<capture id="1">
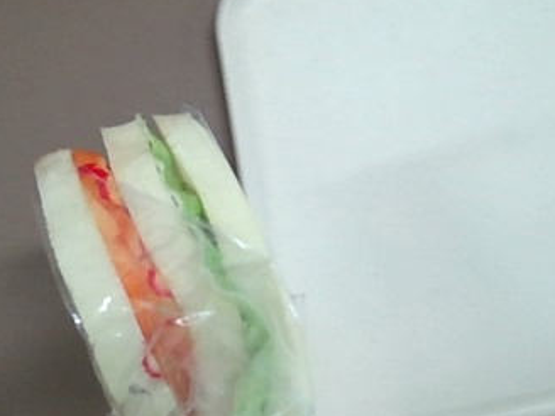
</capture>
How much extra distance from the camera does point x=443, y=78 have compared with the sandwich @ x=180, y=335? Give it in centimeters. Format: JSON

{"result_cm": 21.1}

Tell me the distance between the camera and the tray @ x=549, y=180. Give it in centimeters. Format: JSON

{"result_cm": 36.2}

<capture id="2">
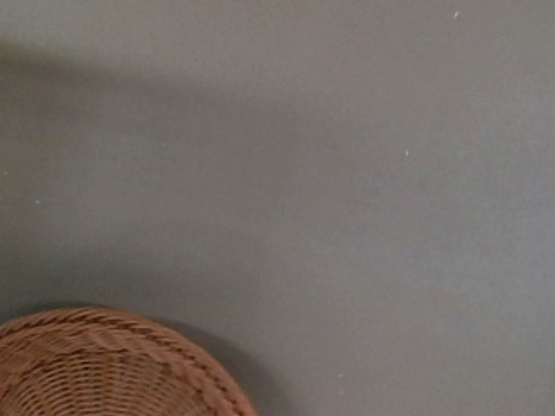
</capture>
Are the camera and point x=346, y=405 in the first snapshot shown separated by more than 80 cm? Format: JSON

{"result": false}

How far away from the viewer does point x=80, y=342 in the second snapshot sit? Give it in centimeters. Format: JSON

{"result_cm": 50.4}

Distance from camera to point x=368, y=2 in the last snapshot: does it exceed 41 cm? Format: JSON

{"result": true}

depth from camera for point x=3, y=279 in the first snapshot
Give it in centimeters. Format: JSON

{"result_cm": 33.5}

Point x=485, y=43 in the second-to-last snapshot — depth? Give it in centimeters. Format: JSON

{"result_cm": 35.9}

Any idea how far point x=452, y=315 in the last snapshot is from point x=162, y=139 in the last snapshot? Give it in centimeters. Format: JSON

{"result_cm": 27.2}

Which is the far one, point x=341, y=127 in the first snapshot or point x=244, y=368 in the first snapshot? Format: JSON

{"result": "point x=341, y=127 in the first snapshot"}

